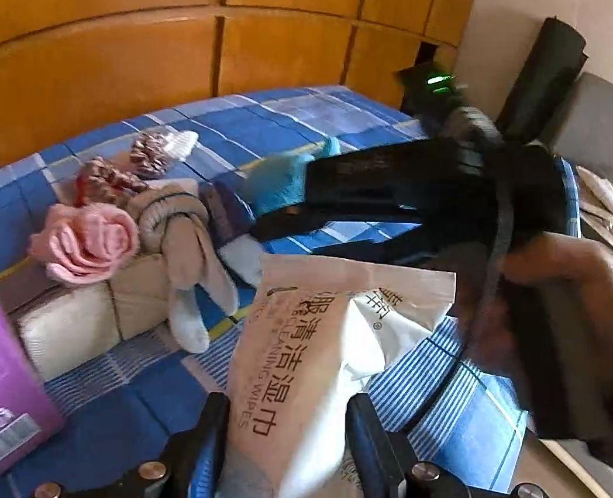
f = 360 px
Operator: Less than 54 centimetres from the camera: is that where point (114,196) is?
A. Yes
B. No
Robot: A.
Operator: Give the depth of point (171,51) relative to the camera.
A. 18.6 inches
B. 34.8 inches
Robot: A.
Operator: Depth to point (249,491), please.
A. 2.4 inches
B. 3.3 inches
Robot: B.
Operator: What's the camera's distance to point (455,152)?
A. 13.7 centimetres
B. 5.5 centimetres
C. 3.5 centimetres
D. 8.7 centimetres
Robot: A.
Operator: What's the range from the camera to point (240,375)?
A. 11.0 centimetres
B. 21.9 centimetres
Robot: A.
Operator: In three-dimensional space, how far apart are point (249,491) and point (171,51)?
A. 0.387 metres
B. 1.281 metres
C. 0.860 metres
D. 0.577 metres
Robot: D.
